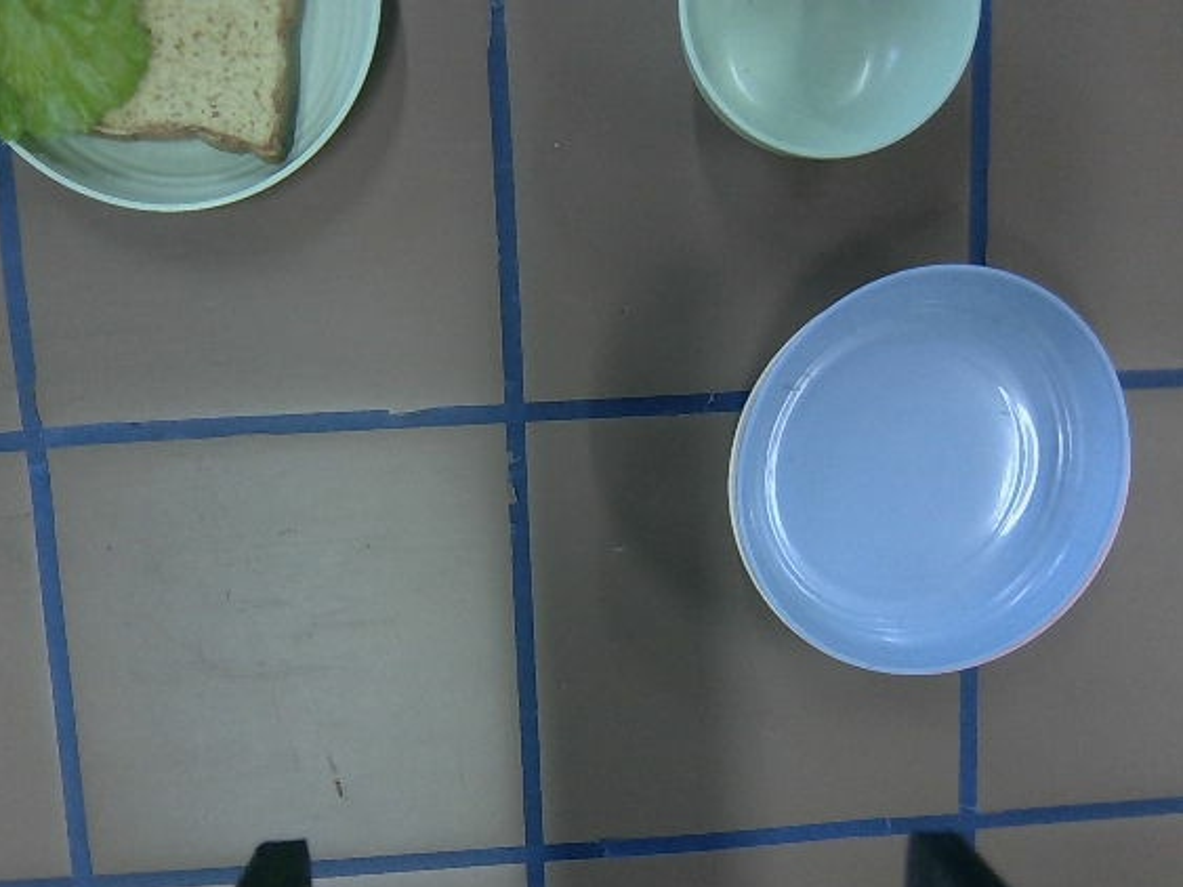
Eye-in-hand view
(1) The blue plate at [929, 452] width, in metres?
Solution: 0.202 m
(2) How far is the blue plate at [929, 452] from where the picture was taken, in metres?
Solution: 0.511 m
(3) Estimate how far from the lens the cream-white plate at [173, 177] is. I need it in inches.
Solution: 18.6 in
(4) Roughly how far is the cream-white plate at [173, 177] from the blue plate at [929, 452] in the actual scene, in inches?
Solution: 16.0 in
